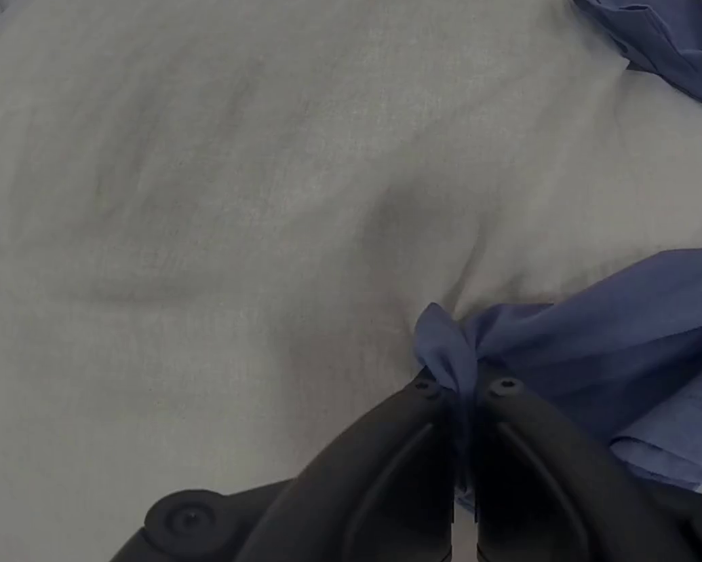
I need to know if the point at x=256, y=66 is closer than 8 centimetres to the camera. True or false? False
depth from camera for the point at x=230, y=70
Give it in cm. 18.4 centimetres
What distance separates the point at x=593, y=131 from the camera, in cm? 13.3 centimetres
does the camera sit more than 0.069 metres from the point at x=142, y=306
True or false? True
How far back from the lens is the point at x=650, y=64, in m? 0.136 metres
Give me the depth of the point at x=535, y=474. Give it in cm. 6.2 centimetres
